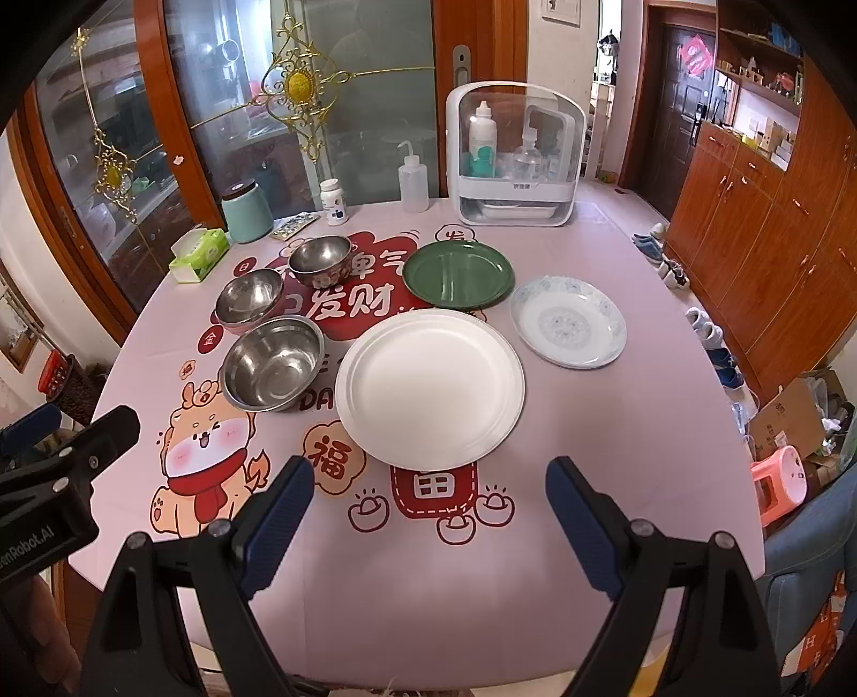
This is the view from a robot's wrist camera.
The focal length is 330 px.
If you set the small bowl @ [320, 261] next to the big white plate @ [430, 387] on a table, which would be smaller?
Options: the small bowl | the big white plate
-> the small bowl
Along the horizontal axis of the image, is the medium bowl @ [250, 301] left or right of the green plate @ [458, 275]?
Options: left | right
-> left
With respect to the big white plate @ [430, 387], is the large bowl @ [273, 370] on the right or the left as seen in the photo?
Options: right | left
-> left
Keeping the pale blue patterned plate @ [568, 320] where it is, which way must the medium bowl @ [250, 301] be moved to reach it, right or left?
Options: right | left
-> right
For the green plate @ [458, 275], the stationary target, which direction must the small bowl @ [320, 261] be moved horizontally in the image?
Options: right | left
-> right
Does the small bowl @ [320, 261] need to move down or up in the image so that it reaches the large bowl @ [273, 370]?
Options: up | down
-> down
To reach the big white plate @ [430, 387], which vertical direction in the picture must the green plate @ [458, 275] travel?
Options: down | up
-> down
